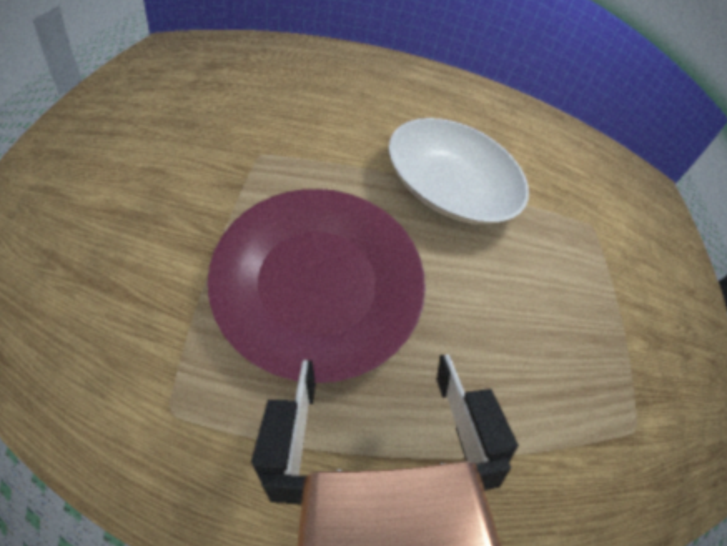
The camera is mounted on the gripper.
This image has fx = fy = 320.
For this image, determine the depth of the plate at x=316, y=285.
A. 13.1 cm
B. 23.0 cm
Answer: B.
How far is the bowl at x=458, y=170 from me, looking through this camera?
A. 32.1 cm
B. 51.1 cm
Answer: A.
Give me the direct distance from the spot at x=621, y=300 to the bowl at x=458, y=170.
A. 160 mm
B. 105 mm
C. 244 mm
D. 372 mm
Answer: C.
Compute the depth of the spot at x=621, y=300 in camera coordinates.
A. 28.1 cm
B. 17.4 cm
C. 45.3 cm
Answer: A.
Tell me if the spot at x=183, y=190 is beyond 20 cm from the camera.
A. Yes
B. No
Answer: A.
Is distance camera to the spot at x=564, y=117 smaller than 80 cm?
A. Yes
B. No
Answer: A.
